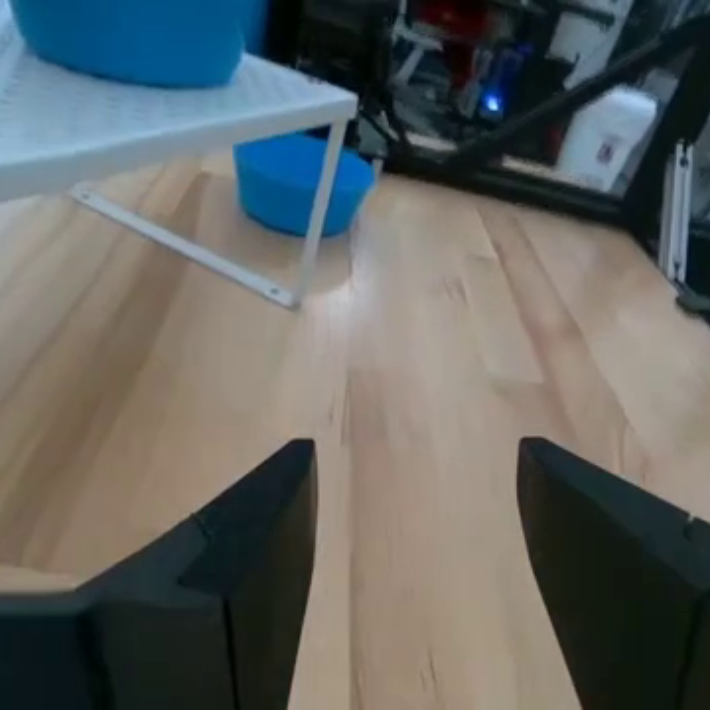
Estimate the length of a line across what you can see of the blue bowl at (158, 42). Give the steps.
True size ≈ 9.3 cm
Edges: (28, 44), (243, 44)
Apparent size = 243 − 28 = 215 px
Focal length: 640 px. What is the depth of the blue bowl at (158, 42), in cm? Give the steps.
Distance from the camera = focal length × true size / apparent size = 640 × 9.3 / 215 = 27.7 cm
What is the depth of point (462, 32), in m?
3.185
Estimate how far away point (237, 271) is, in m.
0.437
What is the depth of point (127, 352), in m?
0.341
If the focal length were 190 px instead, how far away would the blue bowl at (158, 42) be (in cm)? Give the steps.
Distance from the camera = focal length × true size / apparent size = 190 × 9.3 / 215 = 8.2 cm
